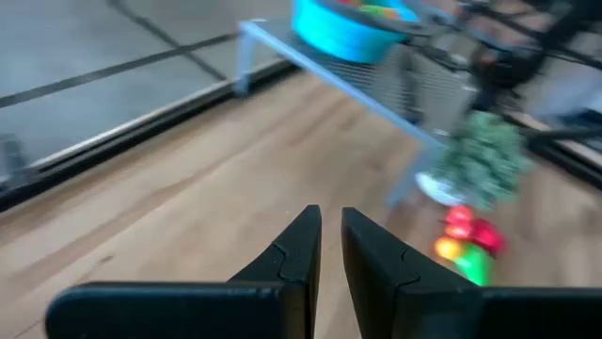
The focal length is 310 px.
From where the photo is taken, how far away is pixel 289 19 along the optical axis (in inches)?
18.43

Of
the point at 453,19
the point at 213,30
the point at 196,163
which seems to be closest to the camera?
the point at 196,163

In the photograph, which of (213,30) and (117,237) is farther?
(213,30)

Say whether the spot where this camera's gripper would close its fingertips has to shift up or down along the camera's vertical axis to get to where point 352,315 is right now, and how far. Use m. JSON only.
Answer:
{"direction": "down", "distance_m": 0.139}

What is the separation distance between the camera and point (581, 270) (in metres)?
0.48

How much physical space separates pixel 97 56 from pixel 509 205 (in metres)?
2.23

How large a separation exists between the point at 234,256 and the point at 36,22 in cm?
248.2

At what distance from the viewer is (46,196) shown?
32.7cm

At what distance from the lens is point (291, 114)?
0.54 meters

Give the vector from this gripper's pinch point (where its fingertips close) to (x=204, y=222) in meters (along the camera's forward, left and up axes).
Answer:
(0.249, 0.126, -0.041)

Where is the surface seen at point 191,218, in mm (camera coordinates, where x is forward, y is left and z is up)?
(358, 131, -55)

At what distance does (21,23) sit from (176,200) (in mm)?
2382

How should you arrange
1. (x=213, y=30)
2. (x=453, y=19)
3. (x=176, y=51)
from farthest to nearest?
1. (x=213, y=30)
2. (x=176, y=51)
3. (x=453, y=19)

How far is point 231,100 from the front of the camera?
52.2 cm

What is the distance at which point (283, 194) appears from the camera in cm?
41.9

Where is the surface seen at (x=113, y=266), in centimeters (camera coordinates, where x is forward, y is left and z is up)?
(30.0, 18.8, -9.4)

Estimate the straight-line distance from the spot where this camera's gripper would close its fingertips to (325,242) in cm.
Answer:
28.7

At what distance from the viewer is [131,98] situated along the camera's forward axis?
5.520 ft

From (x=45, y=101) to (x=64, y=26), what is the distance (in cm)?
78.5

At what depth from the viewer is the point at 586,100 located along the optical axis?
5.831 ft

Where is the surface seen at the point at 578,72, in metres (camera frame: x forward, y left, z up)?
(1.760, -1.612, 0.578)

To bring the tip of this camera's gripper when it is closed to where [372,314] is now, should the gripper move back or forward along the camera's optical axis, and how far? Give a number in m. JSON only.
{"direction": "back", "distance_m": 0.036}

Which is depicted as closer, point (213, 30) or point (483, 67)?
point (483, 67)

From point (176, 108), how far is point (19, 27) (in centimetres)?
220.0

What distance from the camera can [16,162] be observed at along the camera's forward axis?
31.3 centimetres

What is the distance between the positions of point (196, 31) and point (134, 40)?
478 millimetres

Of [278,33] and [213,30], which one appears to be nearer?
[278,33]
